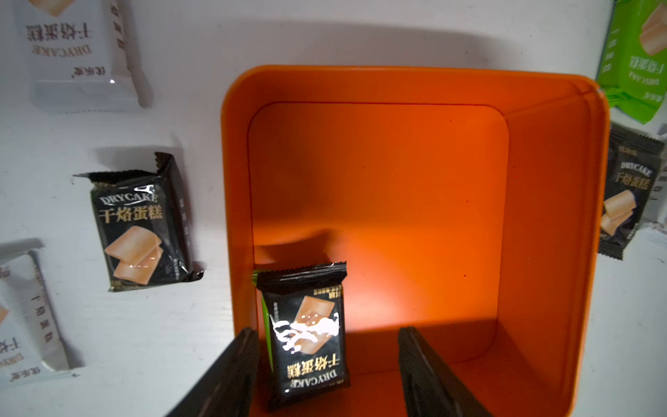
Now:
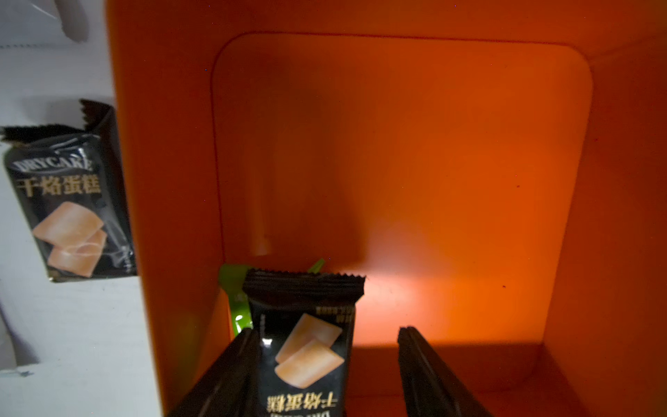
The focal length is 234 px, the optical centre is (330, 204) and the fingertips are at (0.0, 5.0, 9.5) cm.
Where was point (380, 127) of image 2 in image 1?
[367, 164]
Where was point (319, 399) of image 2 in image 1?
[326, 361]
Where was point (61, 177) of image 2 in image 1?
[133, 207]
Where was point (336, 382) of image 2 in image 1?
[336, 345]
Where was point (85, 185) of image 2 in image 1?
[150, 213]
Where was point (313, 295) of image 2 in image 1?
[310, 281]
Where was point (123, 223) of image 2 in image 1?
[174, 242]
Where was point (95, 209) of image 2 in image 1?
[155, 230]
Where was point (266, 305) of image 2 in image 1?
[277, 295]
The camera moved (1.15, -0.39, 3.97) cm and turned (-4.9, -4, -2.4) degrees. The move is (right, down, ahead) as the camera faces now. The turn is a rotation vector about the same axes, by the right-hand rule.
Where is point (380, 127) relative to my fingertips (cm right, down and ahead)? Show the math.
Same point in image 1: (367, 164)
Lens distortion: small, but non-square pixels can throw off triangulation
Estimated depth ≈ 11.3 cm
Right of the camera ≈ 2.5 cm
Down from the camera ≈ -3.5 cm
Offset = (right, down, depth) − fingertips = (2.5, -3.5, 11.3) − (0.0, 5.0, 9.5) = (2.5, -8.5, 1.8) cm
Would the fingertips close on that exact spot? no
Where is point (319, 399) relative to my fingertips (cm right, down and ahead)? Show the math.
Same point in image 1: (326, 361)
Lens distortion: small
Without the rotation = (326, 361) rotated by (4.9, 4, 2.4) degrees = (336, 334)
Shift in y = 334 − 399 = -65 px
Pixels from centre = 334 − 204 = 130 px
Depth = (focal length × move down − pixels from centre × move ahead) / shift = (234 × (-0.39) − 130 × 3.97) / (-65) = (-91.26 − 516.1) / (-65) = -607.36 / (-65) = 9.3 cm
Right of the camera ≈ -0.4 cm
Down from the camera ≈ 7.3 cm
Offset = (right, down, depth) − fingertips = (-0.4, 7.3, 9.3) − (0.0, 5.0, 9.5) = (-0.4, 2.3, -0.2) cm
Would the fingertips close on that exact spot? no
